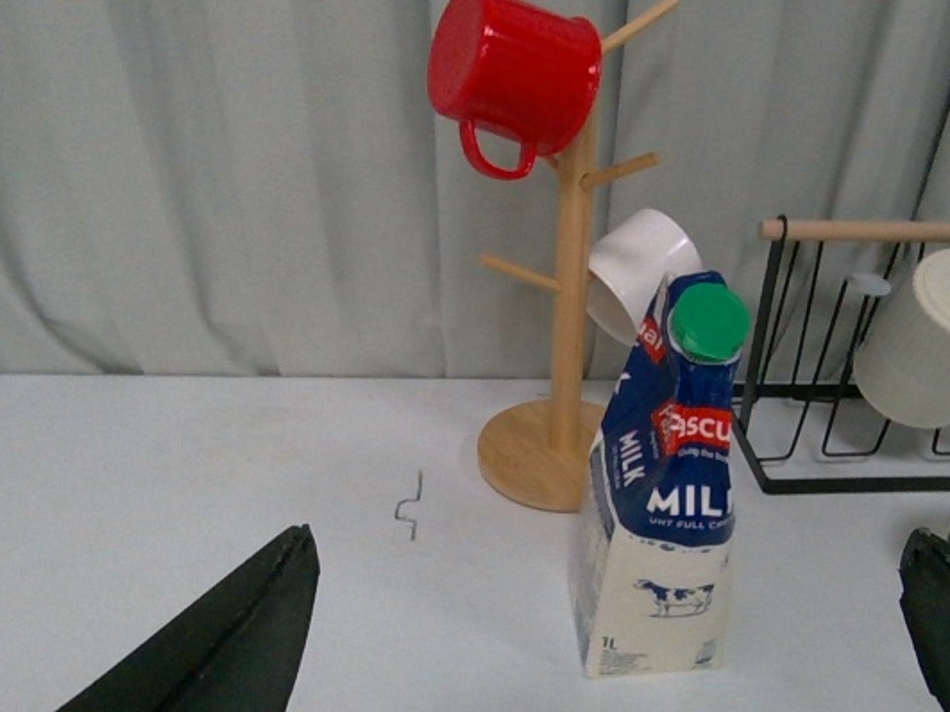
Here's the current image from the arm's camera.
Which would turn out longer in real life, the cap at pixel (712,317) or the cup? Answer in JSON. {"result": "cup"}
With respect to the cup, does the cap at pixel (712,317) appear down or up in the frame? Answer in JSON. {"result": "down"}
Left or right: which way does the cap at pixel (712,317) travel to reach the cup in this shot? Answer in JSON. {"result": "left"}
